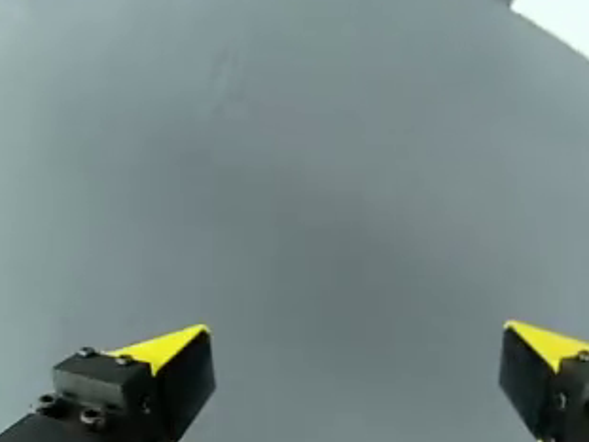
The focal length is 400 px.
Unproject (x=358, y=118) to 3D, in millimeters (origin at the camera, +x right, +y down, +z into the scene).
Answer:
(56, -90, 345)

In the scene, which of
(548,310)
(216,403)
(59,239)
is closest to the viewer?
(548,310)

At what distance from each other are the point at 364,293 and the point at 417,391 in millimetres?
100

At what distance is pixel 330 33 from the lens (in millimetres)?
357

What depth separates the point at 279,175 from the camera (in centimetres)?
35.0

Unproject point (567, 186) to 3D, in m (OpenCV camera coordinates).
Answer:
(0.250, -0.027, 0.309)

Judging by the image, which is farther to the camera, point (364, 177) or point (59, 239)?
point (59, 239)

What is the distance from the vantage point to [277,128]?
35.5 centimetres

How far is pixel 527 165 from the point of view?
0.32 m

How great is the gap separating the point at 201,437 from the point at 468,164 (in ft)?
1.16

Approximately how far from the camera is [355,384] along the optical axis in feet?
1.06

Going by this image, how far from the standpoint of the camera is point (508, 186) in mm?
319

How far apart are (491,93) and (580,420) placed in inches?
13.31

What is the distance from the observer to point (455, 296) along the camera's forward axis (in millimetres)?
318

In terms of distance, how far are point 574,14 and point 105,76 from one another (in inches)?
19.53

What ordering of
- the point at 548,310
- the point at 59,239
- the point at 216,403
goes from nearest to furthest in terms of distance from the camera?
the point at 548,310 → the point at 216,403 → the point at 59,239

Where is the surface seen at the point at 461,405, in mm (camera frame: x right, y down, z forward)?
(139, 166, 307)

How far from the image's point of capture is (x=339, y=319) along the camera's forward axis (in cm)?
33.1

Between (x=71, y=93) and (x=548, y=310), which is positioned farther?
(x=71, y=93)

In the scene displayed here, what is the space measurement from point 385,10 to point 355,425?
15.40 inches

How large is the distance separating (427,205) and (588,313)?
19.1 centimetres

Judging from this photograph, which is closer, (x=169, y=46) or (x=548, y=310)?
(x=548, y=310)

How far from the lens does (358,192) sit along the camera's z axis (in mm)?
338
